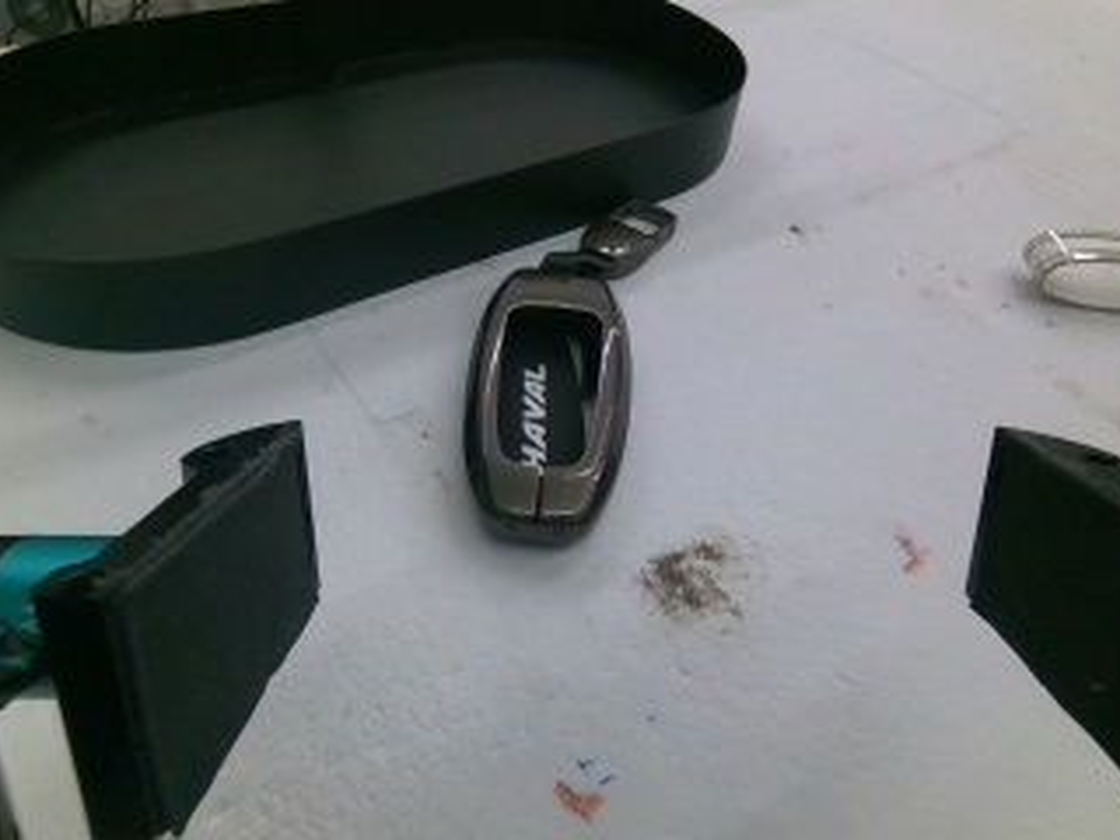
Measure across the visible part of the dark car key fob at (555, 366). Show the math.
Actual size ≈ 4.0 cm
Edge pixels: (478, 348), (628, 383)
Apparent size = √((628 - 478)² + (383 - 348)²) = 154 px
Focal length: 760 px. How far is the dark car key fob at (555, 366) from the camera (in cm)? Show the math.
Depth = focal length · actual size / apparent size = 760 · 4.0 / 154 = 19.7 cm
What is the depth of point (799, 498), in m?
0.192
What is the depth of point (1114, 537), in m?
0.074
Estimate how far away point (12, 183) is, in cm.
25.8
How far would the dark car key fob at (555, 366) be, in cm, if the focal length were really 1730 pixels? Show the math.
Depth = focal length · actual size / apparent size = 1730 · 4.0 / 154 = 44.9 cm
